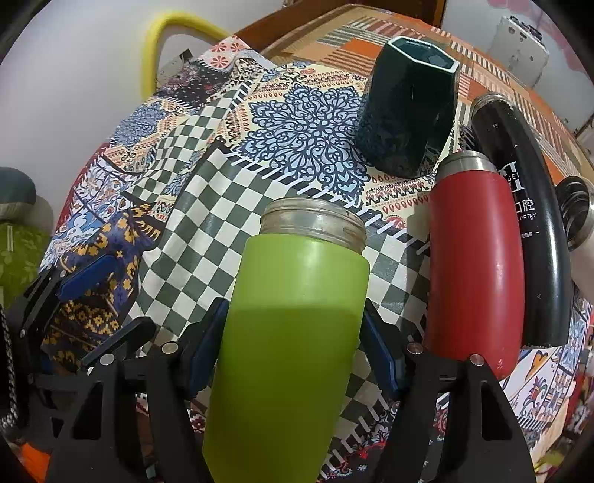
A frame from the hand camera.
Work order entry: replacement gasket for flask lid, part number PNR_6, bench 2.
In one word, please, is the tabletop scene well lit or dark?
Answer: Lit
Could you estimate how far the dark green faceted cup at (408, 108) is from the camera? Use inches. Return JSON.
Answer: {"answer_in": 4.1}
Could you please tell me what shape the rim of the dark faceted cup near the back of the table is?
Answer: Roughly hexagonal
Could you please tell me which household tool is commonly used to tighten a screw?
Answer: A screwdriver
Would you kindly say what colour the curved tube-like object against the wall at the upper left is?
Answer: The curved object is yellow.
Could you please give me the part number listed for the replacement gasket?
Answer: PNR_6
